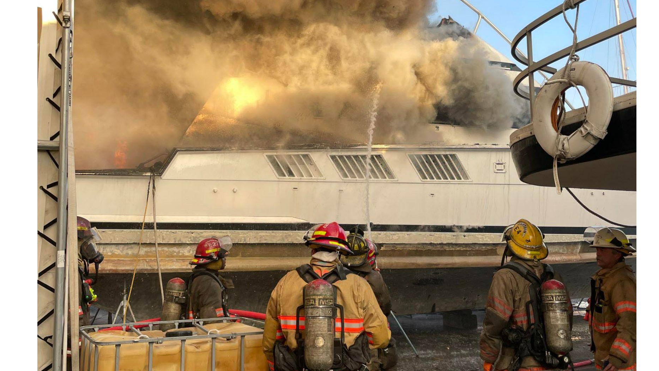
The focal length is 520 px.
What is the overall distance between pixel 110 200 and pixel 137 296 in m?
1.77

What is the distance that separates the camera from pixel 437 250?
1044cm

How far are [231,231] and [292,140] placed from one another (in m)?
2.17

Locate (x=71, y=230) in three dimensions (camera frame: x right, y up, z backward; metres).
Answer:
(-1.48, -0.26, -2.99)

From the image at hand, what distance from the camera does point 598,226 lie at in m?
11.4

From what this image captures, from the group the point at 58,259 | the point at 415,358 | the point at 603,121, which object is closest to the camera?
the point at 58,259

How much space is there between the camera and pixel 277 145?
9.74 metres

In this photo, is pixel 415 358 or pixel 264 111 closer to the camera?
pixel 415 358

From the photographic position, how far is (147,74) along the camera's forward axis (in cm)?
1039

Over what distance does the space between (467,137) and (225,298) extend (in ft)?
24.7

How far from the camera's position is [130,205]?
9021mm

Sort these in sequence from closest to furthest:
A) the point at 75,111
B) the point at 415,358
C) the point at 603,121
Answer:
the point at 603,121 → the point at 415,358 → the point at 75,111

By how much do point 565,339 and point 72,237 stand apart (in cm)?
327

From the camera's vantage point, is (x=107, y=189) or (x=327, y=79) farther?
(x=327, y=79)

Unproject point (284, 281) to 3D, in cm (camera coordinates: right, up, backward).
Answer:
(-27, -59, -318)

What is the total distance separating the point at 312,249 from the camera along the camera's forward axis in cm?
329

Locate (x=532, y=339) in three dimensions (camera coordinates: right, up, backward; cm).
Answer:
(146, -111, -375)

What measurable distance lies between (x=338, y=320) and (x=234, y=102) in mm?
7962

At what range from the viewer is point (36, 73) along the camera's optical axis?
2.62m

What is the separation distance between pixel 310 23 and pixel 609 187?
294 inches

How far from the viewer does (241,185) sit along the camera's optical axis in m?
9.52

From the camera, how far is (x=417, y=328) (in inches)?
423

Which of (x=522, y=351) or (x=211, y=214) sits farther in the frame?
(x=211, y=214)
